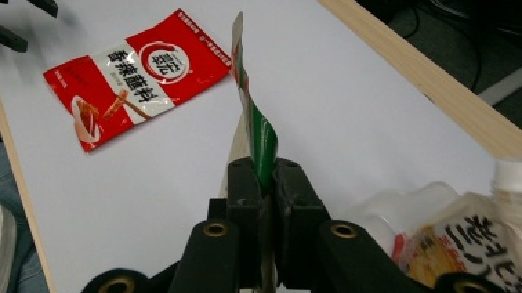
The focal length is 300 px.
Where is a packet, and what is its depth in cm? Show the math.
Location: (119, 86)
Endpoints: (68, 111), (209, 38)
Size in pixels = √((209 - 68)² + (111 - 38)²) = 159 px
Physical size ≈ 22.1 cm
Distance = focal length · physical size / size in pixels = 300 · 22.1 / 159 = 41.7 cm
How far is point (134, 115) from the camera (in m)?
0.384
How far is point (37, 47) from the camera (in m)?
0.456
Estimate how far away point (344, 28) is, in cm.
47.2
